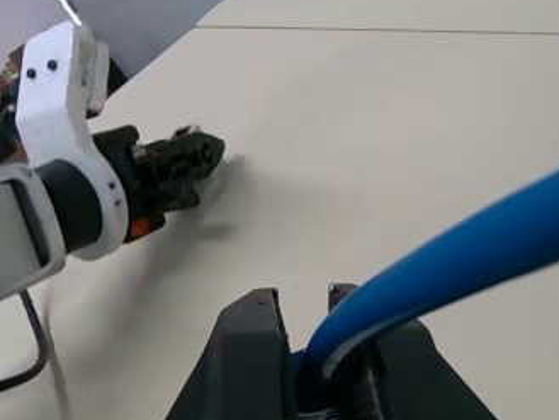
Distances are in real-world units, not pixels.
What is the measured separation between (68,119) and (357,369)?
0.27m

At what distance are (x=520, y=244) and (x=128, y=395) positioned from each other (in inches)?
11.18

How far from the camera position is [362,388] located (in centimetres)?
7.3

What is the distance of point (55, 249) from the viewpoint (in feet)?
1.00

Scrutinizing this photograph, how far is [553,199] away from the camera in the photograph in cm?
5.3

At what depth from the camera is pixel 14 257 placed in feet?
0.96

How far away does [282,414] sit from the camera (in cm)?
6.5

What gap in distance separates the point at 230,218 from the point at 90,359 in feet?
0.36

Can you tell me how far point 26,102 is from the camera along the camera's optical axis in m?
0.33

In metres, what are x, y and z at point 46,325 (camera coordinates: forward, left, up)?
(0.393, 0.141, -0.070)

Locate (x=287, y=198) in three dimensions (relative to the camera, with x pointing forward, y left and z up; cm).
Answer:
(37.3, -0.4, 0.6)

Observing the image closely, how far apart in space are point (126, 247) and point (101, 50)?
128mm

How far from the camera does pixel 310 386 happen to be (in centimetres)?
7.9

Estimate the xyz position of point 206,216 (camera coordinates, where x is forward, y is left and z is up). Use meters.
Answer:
(0.399, 0.044, -0.004)

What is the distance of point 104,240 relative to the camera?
1.091 feet

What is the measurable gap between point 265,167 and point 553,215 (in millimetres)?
362

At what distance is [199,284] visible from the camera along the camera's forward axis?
0.35 meters
